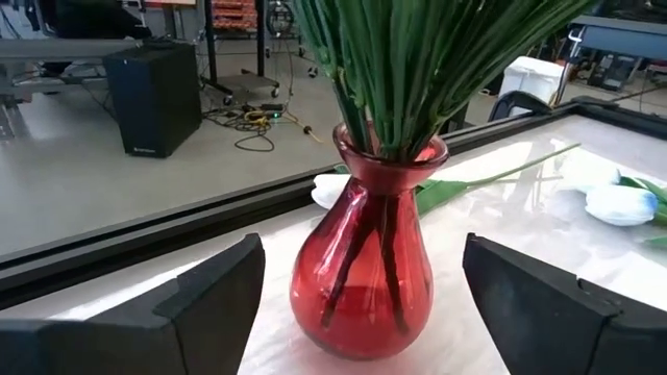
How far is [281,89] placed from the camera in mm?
3425

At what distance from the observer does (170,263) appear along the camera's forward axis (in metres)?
0.205

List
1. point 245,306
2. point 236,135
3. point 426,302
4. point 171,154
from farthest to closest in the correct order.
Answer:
1. point 236,135
2. point 171,154
3. point 426,302
4. point 245,306

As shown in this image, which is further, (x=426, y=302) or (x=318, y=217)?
(x=318, y=217)

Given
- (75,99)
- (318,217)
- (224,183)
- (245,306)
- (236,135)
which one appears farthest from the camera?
(75,99)

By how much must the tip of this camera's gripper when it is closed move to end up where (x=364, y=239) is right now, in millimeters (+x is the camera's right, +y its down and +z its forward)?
(1, -1, 20)

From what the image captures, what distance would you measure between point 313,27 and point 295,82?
3.763 metres

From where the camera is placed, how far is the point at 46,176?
1.787 m

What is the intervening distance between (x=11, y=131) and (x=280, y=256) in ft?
9.523

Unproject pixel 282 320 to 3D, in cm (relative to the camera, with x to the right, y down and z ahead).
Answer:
(-2.8, 6.8, 17.8)

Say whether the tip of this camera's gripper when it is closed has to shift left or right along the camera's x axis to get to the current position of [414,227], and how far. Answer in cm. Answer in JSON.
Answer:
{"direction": "right", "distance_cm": 2.1}

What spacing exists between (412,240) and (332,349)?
5.9 centimetres

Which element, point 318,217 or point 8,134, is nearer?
point 318,217

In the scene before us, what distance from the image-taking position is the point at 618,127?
0.532 metres

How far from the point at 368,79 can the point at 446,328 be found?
145mm

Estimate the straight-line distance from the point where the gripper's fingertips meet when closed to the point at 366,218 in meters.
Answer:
0.020

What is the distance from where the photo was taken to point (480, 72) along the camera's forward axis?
9.8 cm

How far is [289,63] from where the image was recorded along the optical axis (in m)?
4.058

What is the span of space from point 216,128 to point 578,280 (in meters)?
2.654

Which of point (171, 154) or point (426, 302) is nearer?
point (426, 302)

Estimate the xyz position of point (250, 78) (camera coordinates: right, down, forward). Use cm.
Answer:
(-84.2, -110.0, 330.4)

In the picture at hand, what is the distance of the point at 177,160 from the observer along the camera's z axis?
2.050 m

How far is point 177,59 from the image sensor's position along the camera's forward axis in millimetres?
2091

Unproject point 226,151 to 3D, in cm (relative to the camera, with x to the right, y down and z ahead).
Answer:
(-72.0, -25.7, 221.1)

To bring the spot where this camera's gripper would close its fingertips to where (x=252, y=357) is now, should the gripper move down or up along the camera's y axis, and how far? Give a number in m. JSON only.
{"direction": "down", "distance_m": 0.060}

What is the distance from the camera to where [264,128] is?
2.577m

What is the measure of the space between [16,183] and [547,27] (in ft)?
7.691
